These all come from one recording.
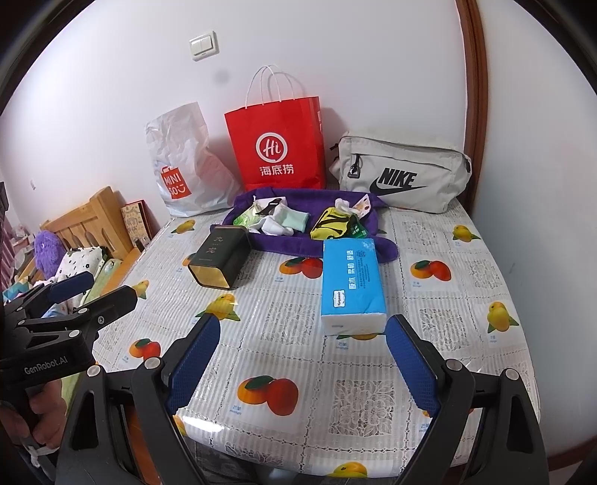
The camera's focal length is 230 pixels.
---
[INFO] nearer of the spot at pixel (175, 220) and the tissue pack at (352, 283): the tissue pack at (352, 283)
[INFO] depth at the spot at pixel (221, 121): 60.9 centimeters
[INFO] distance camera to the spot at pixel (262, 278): 42.5 centimeters
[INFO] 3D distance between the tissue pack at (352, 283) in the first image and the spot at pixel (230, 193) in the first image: 47.8 centimeters
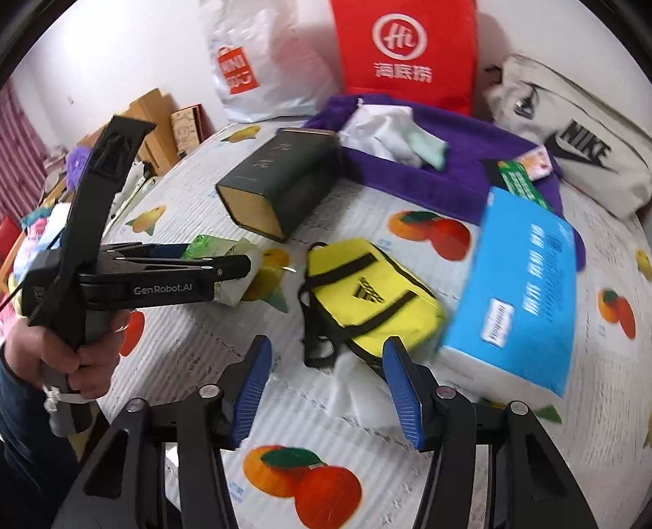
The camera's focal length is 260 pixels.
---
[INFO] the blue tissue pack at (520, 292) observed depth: 12.3 centimeters
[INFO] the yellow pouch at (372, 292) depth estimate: 18.8 centimeters
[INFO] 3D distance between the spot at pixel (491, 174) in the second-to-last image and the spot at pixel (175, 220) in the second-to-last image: 99.7 centimeters
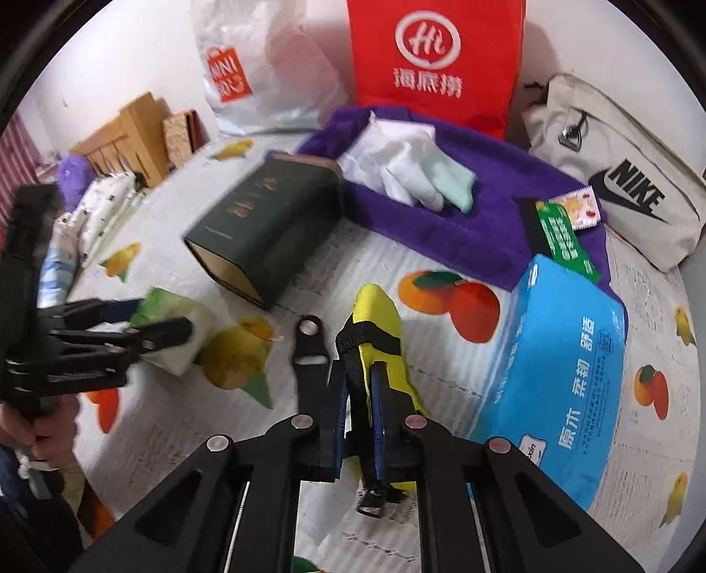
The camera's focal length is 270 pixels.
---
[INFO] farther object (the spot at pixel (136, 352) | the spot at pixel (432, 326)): the spot at pixel (432, 326)
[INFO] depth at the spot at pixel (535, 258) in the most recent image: 15.4 centimeters
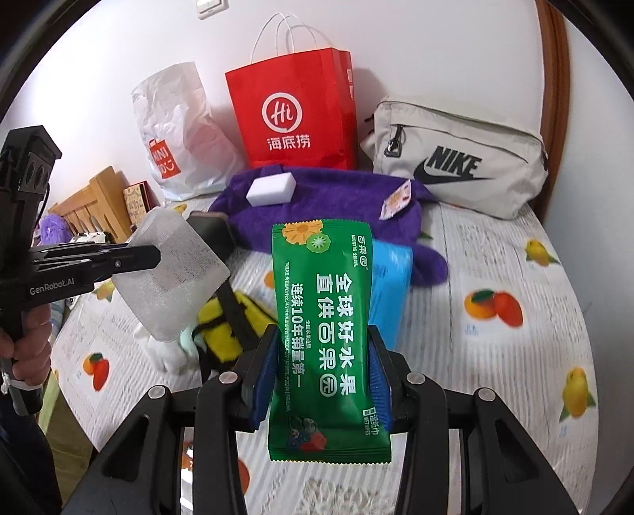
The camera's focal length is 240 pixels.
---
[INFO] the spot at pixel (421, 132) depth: 34.5 centimeters
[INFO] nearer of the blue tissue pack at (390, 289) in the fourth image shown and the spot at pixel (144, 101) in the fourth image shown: the blue tissue pack at (390, 289) in the fourth image shown
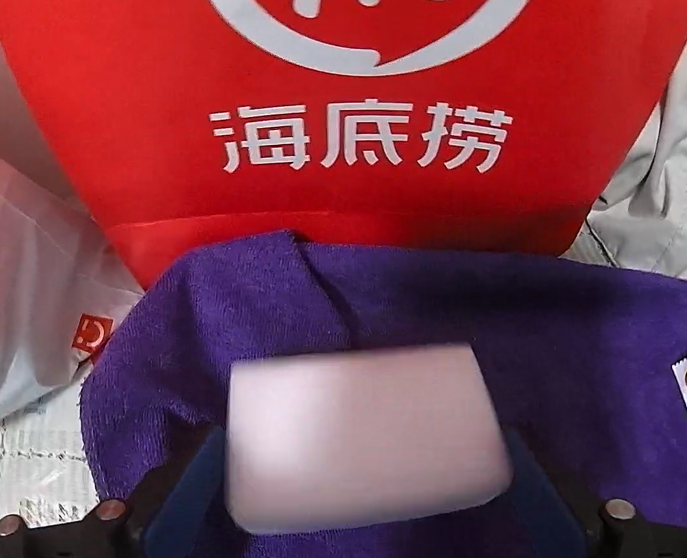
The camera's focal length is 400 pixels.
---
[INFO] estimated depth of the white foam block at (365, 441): 9.7 centimeters
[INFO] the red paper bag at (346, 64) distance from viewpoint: 10.0 centimeters
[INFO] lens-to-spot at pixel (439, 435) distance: 9.9 centimeters
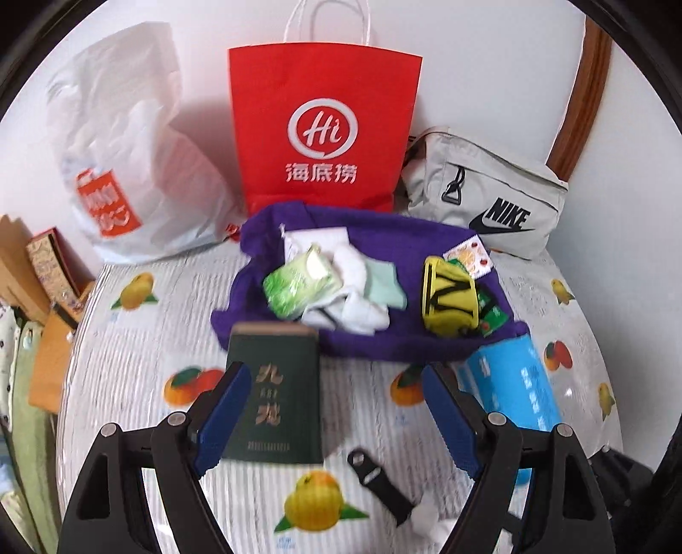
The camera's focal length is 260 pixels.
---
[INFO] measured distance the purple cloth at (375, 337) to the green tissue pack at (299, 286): 9.4 centimeters
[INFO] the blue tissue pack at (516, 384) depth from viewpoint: 20.7 centimeters
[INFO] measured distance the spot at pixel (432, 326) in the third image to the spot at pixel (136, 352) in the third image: 19.6 centimeters
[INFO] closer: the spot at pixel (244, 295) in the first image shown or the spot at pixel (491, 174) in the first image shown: the spot at pixel (244, 295) in the first image shown
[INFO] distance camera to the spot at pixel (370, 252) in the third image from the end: 12.3 centimeters
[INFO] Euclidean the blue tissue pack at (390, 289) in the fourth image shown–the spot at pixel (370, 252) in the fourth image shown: 8.8 centimeters
